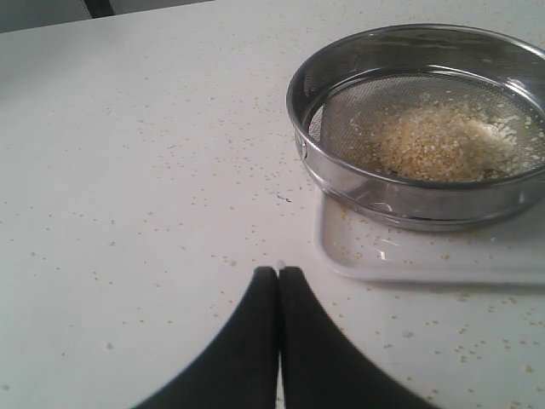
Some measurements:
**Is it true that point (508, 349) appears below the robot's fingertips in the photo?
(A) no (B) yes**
(B)

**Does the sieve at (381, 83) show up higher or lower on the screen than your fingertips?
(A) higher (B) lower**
(A)

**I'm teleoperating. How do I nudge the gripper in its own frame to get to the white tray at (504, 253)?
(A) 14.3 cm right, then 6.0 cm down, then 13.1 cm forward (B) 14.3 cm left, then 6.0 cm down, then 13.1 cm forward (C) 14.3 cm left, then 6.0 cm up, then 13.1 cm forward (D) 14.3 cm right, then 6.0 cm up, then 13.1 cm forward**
(A)

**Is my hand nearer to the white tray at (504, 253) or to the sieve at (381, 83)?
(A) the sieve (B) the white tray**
(B)

